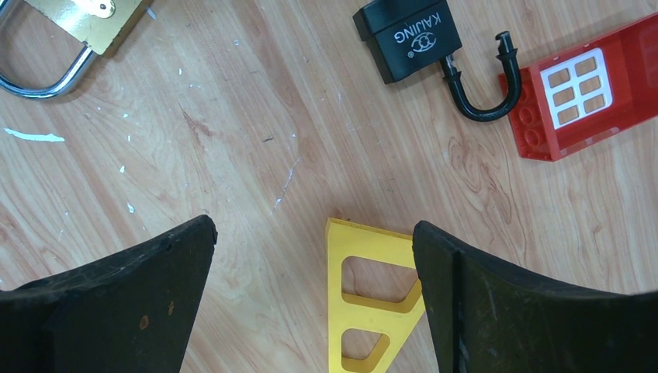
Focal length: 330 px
So how much further back is the spot at <45, 95> than the spot at <174, 320>, then? No need to be exact. -> About 9 centimetres.
Figure out the depth difference between the spot at <601, 33> and the closer spot at <19, 333>
No need to be exact. -> About 18 centimetres.
Need depth of the spot at <558, 217> from the camera. No need to be exact. -> About 26 centimetres.
Which one is closer to the lens, the spot at <431, 278> or the spot at <453, 302>, in this image? -> The spot at <453, 302>.
I'd like to know the distance between the spot at <558, 217> and the spot at <453, 302>. No need to be exact. -> About 22 centimetres.
